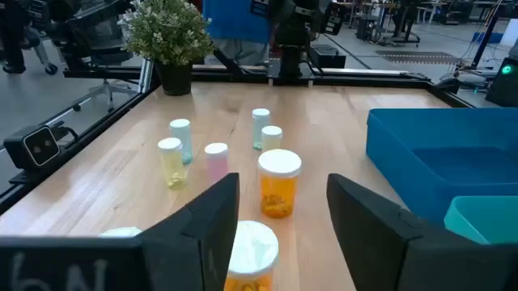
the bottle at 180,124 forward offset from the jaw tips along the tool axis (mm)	247
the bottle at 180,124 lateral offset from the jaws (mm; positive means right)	-117
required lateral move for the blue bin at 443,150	right
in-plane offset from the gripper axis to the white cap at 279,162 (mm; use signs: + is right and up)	(11, -57)
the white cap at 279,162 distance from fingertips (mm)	168
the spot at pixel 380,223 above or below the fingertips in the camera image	below
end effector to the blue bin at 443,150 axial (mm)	302
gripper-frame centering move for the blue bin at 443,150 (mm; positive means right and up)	(289, -102)
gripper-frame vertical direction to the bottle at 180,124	down
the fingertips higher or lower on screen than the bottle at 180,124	lower
